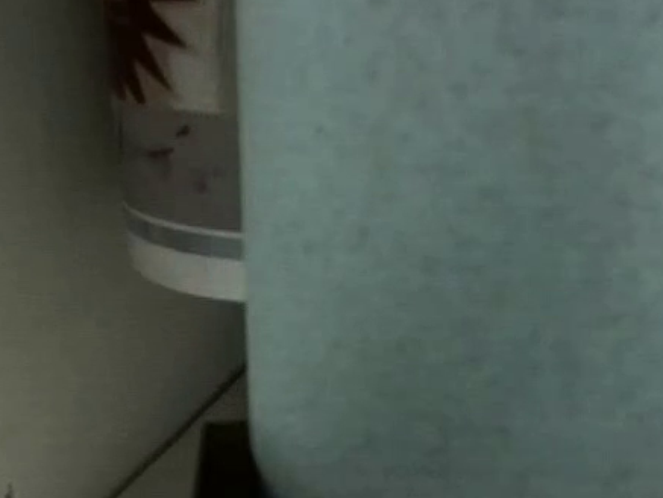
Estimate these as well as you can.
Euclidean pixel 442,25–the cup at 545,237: 0.9 in
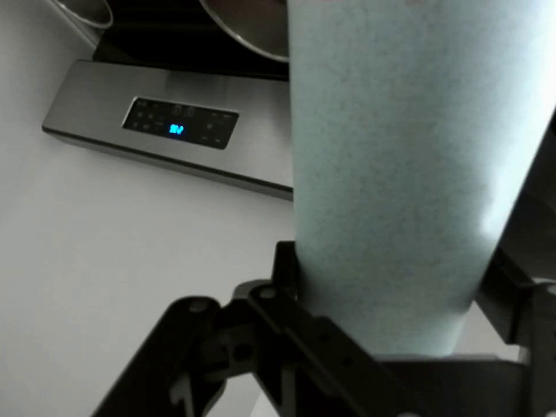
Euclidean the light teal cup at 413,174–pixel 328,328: 1.7 in
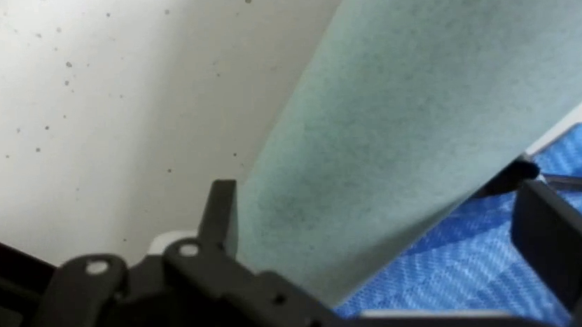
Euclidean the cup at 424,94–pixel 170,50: 4.2 in
